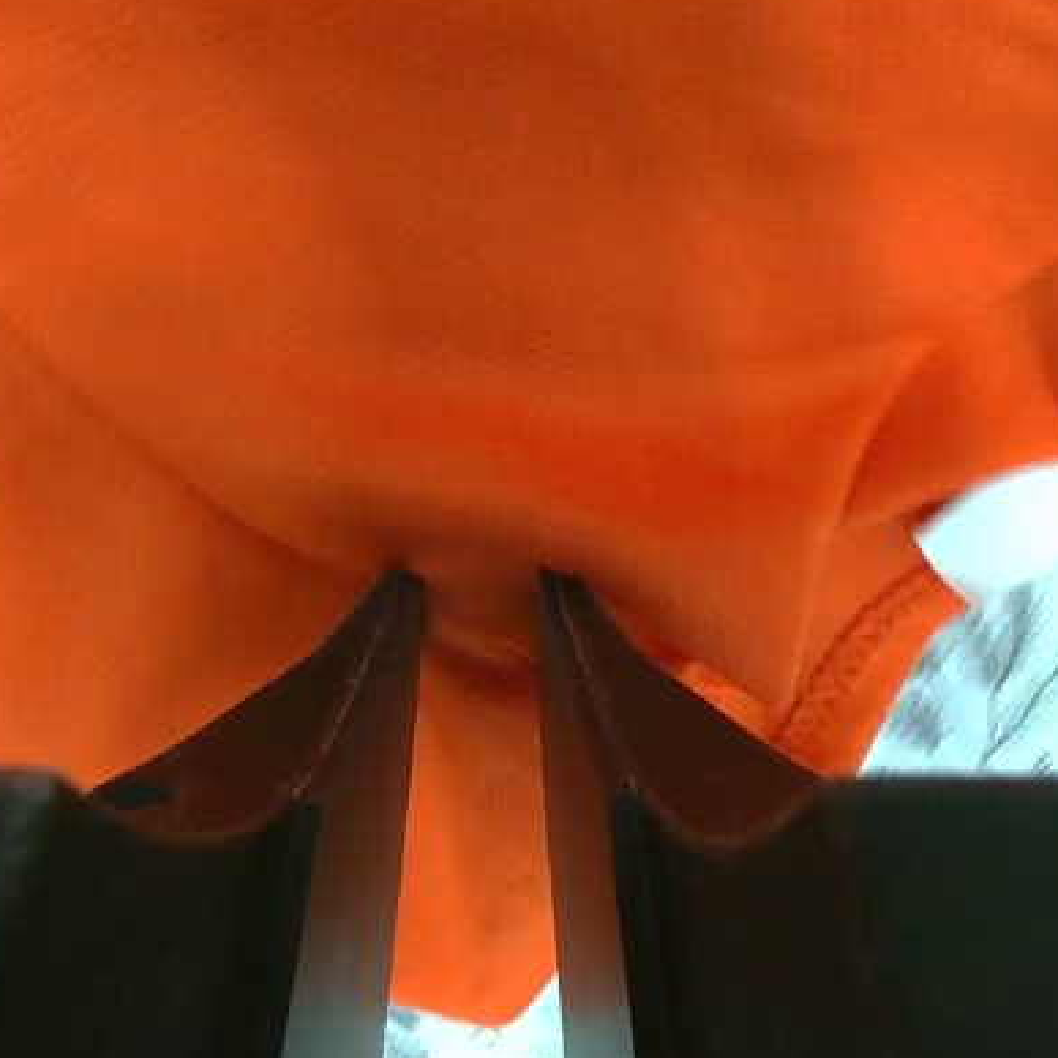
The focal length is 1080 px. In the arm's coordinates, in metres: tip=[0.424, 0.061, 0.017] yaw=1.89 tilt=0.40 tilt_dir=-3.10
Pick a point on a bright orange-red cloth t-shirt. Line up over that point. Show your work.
Bright orange-red cloth t-shirt: pixel (178, 208)
Spot straight below the gripper: (476, 588)
Offset right in the picture ≈ -0.033 m
Offset up in the picture ≈ 0.055 m
Picture right, in the arm's axes = (cos(yaw), sin(yaw)) = (cos(1.89), sin(1.89)) = (-0.314, 0.949)
Picture up, in the arm's axes = (-sin(yaw), cos(yaw)) = (-0.949, -0.314)
Move = offset right · picture right + offset up · picture up = -0.033 · (-0.314, 0.949) + 0.055 · (-0.949, -0.314) = (-0.042, -0.049) m
New position = tip + move = (0.424, 0.061) + (-0.042, -0.049) = (0.382, 0.012) m
Distance to move = √((-0.042)² + (-0.049)²) = 0.065 m
Already lined up (within 0.02 m)? 0.065 ≥ 0.02, so no
